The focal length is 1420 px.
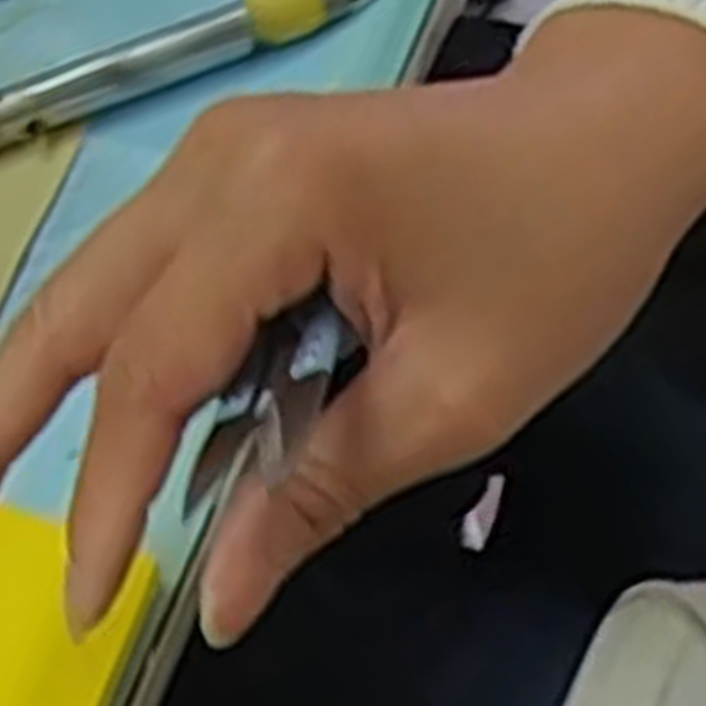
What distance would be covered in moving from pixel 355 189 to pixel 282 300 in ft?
0.073

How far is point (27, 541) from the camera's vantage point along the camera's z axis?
1.000 feet

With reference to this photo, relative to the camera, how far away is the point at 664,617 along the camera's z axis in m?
0.410

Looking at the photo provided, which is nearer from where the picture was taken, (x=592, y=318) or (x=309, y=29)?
(x=592, y=318)

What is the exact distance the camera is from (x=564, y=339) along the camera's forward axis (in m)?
0.251

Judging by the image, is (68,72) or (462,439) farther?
(68,72)

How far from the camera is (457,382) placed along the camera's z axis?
9.44 inches

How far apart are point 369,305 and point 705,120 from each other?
0.079 meters

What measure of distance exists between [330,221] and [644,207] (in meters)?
0.066

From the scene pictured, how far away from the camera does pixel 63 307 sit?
0.247 meters

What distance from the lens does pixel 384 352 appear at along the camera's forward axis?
0.245 meters

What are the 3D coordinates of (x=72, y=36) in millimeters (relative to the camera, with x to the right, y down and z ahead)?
(-80, -90, 394)

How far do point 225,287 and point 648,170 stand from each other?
0.085 meters

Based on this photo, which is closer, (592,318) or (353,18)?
(592,318)

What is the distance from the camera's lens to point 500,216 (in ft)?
0.801

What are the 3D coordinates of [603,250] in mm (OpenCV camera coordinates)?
(44, -18, 256)

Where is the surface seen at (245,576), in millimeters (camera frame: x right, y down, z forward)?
(-19, 38, 250)

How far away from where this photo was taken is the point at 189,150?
248mm

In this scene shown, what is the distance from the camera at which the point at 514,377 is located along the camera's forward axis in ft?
0.799

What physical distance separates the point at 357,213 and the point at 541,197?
0.037 m

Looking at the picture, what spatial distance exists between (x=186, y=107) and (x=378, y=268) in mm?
160
